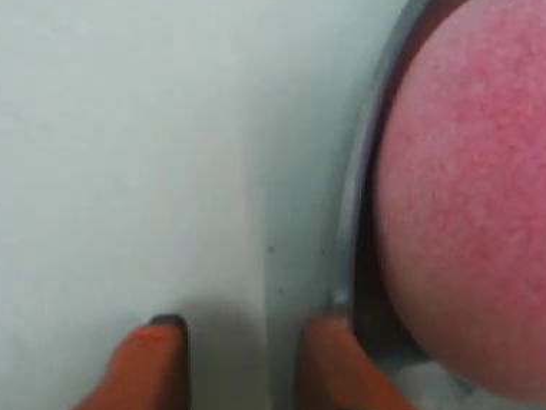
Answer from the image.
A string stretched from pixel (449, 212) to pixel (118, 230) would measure 59 millimeters.
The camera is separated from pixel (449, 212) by 113 millimeters.
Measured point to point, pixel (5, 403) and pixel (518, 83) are 98 millimeters apart.
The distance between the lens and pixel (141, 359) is 98 millimeters.
